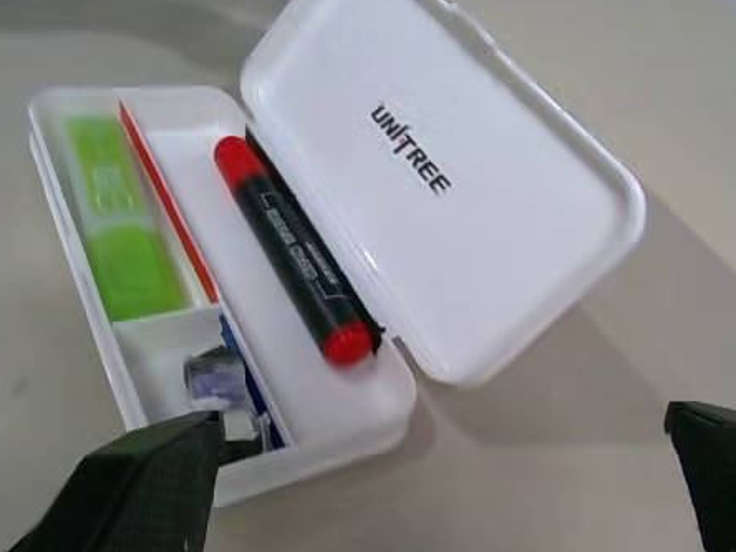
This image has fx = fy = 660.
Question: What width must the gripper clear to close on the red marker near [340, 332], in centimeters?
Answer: 1.7 centimeters

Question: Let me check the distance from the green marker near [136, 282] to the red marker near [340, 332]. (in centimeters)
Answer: 7.1 centimeters

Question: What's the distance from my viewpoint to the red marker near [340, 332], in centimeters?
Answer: 22.0 centimeters

